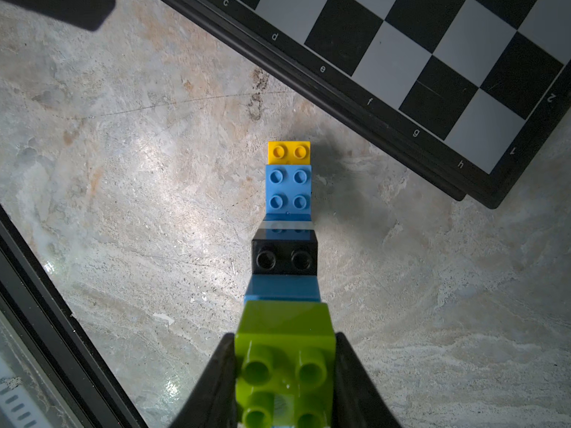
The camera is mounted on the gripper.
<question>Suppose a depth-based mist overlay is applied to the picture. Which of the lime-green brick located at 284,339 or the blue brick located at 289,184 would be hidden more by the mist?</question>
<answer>the blue brick</answer>
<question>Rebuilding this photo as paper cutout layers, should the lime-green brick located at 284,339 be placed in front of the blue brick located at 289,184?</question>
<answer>yes</answer>
